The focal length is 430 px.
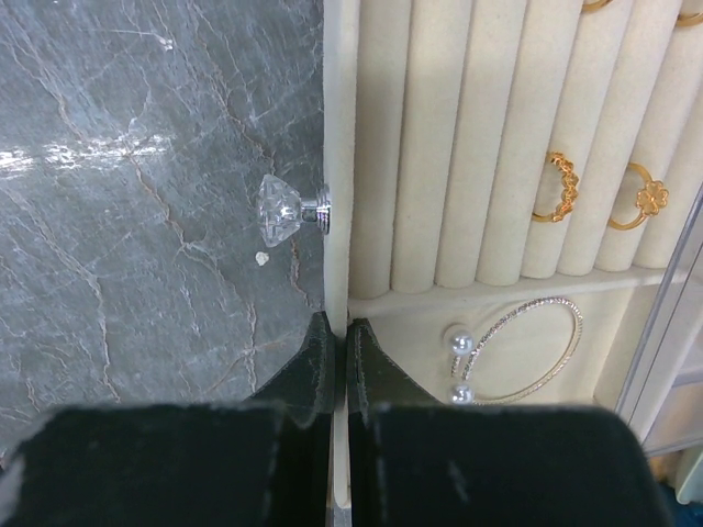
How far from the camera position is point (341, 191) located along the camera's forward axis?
119 mm

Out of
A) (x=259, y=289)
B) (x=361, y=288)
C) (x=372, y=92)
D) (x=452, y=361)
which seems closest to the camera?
(x=372, y=92)

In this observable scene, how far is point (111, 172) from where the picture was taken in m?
0.176

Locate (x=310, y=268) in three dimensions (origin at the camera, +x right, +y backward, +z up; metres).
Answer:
(-0.020, -0.220, -0.002)

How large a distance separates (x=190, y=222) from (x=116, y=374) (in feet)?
0.310

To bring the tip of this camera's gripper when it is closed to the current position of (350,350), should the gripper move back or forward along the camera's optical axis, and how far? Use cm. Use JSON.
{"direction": "back", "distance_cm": 3.9}

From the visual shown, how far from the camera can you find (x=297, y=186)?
199 millimetres

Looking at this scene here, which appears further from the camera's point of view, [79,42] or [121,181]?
[121,181]

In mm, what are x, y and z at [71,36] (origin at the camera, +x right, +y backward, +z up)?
(-99, -152, 82)

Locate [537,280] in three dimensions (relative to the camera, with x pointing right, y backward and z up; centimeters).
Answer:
(8.7, -19.7, -0.7)

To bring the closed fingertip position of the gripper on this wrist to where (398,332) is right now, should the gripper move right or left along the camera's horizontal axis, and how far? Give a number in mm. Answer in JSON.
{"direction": "right", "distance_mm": 22}

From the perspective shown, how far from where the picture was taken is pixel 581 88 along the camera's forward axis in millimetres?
164

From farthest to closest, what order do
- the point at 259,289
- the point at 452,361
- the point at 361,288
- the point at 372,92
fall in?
the point at 259,289 > the point at 452,361 > the point at 361,288 > the point at 372,92

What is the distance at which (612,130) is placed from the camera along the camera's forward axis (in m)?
0.176

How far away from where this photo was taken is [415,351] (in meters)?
0.190

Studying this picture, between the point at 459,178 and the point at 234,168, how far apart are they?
96 millimetres

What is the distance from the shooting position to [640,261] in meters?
0.215

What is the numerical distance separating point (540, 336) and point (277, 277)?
13.2 cm

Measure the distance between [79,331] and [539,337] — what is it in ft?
0.726

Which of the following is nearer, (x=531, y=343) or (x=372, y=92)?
(x=372, y=92)

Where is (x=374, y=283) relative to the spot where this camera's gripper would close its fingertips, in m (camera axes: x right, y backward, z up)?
(0.012, -0.022, 0.013)

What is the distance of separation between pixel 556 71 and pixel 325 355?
134mm

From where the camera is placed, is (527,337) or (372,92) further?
(527,337)

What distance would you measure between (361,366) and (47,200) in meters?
0.157

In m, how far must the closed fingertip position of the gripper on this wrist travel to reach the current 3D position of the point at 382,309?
0.028

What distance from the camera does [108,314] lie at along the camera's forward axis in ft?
0.670

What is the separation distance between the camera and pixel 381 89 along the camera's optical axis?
0.147 m
